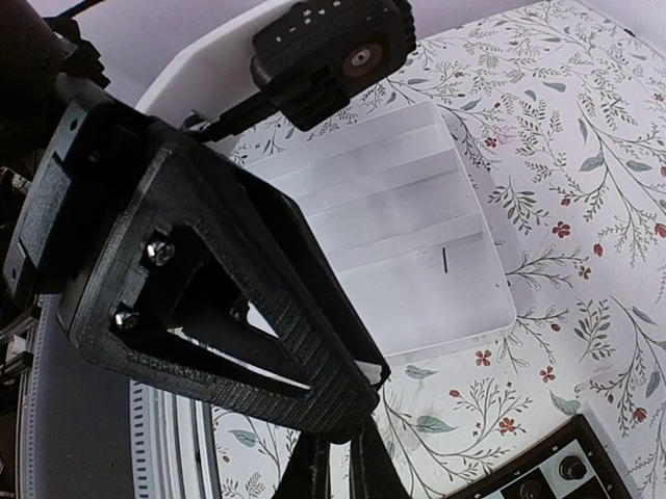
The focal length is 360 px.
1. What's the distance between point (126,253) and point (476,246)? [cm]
~29 centimeters.
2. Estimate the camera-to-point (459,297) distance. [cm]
~29 centimeters.
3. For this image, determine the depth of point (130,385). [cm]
~38 centimeters.
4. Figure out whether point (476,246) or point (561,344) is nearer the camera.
Point (561,344).
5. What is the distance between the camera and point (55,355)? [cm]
~49 centimeters.
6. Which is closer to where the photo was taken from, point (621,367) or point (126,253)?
Point (126,253).
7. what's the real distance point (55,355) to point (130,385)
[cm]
~27 centimeters.
